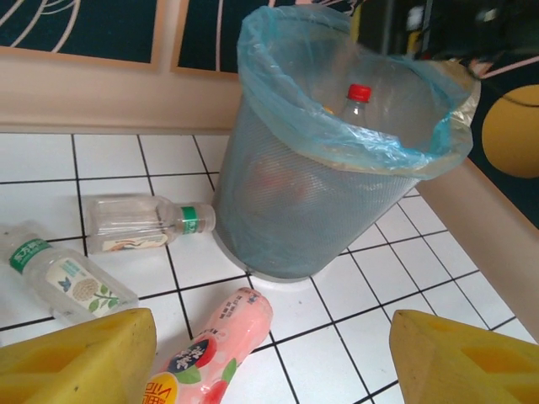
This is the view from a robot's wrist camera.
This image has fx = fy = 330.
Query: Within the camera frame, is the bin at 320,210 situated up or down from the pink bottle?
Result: up
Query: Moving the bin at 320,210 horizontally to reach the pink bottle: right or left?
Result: left
